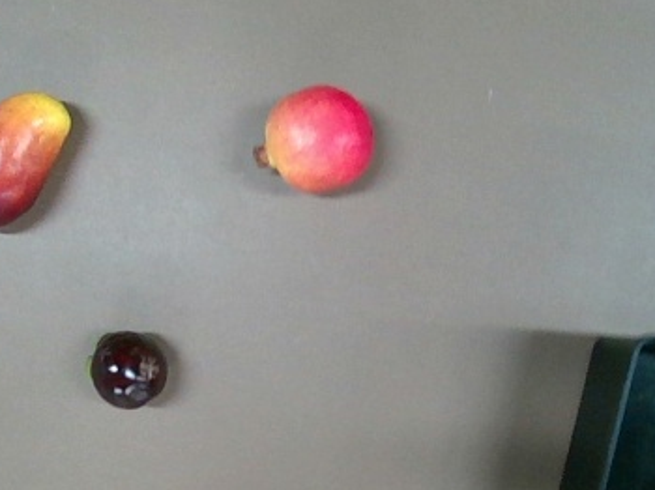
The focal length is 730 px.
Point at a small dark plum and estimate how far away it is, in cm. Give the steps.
Position in the image: (128, 367)
Edges: (90, 370), (167, 370)
Apparent span = 167 − 90 = 77 px
Actual span ≈ 5.9 cm
Distance from the camera = focal length × actual span / apparent span = 730 × 5.9 / 77 = 55.9 cm
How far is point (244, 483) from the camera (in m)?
0.612
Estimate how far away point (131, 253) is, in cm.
59.8
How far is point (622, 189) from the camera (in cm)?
55.3
